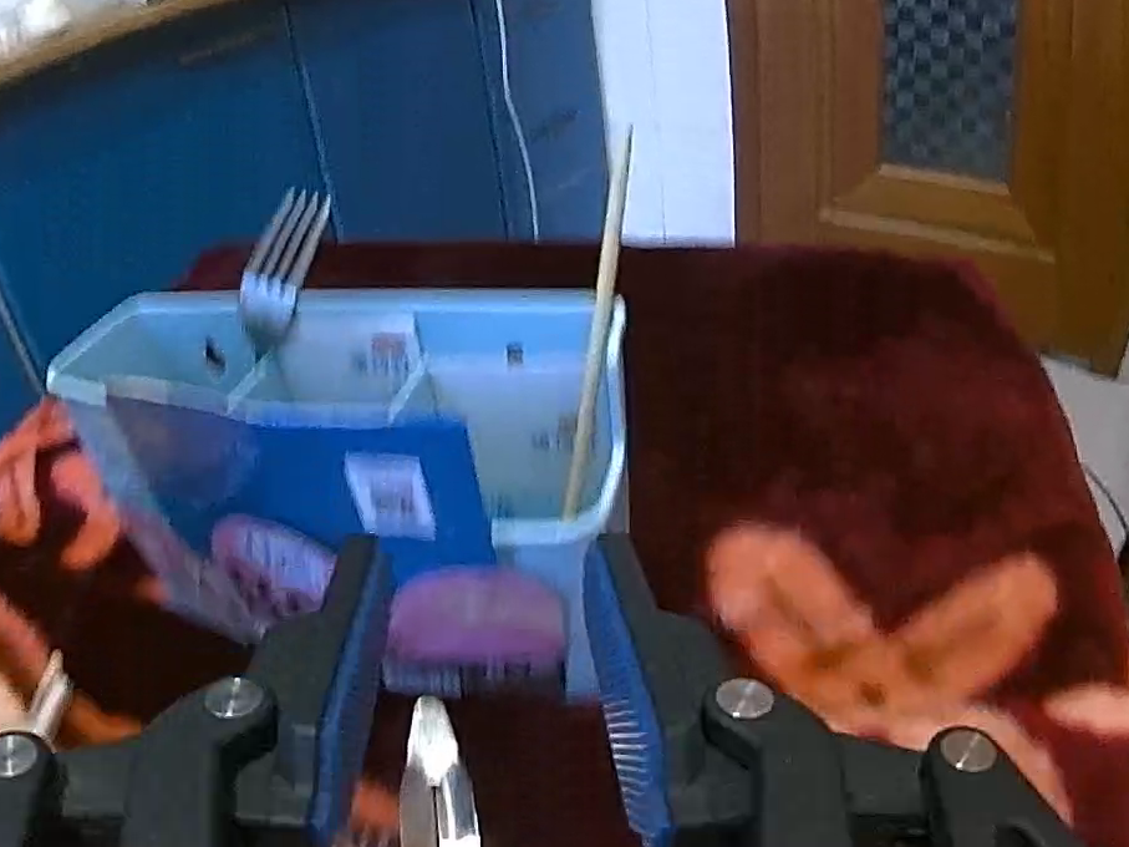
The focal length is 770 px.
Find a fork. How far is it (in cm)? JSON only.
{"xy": [268, 298], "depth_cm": 25.6}
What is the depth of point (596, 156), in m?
1.568
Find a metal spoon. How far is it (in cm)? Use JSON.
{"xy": [433, 809], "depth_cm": 19.8}
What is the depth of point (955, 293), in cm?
38.4
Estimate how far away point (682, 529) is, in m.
0.285
